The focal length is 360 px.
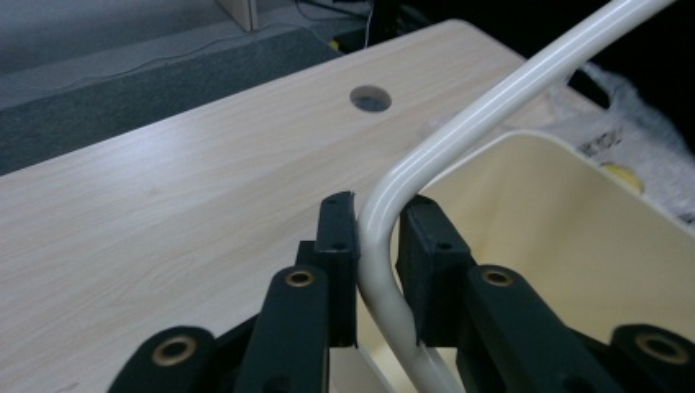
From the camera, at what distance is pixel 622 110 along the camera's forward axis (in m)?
0.38

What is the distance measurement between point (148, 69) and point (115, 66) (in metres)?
0.12

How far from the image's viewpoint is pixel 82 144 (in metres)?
1.14

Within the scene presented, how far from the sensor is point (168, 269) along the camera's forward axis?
273mm

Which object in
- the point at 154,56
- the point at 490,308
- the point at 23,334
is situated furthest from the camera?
the point at 154,56

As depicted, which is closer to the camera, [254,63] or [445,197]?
[445,197]

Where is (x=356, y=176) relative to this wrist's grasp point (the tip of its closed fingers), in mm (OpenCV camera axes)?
(0, -26, 234)

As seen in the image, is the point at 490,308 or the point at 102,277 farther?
the point at 102,277

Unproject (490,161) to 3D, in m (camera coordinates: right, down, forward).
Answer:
(0.080, -0.019, 0.194)

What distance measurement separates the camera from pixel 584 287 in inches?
8.04

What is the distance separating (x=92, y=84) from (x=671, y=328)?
1.66m

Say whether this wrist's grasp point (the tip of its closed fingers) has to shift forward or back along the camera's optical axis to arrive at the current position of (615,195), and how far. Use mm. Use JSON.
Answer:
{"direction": "forward", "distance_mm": 62}

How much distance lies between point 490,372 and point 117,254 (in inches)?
11.57

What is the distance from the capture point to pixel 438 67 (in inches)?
18.51

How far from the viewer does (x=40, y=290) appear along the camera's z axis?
0.25 m

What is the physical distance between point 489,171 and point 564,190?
0.133 ft

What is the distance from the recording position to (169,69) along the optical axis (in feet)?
4.61

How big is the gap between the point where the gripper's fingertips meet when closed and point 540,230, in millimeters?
146

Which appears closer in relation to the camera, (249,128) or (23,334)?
(23,334)

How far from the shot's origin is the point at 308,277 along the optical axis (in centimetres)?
7.3

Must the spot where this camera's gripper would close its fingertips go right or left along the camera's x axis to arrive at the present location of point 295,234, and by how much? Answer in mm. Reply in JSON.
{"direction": "left", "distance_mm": 53}

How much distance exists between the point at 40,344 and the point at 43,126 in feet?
4.17

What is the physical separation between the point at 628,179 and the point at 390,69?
0.29 m

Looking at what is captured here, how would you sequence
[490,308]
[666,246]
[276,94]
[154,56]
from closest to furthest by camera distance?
[490,308], [666,246], [276,94], [154,56]

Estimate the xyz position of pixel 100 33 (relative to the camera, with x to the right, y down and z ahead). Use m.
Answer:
(-1.041, -0.691, 1.495)

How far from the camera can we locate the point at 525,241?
22.3 centimetres

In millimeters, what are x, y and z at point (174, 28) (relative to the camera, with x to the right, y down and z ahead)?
(-762, -747, 1570)
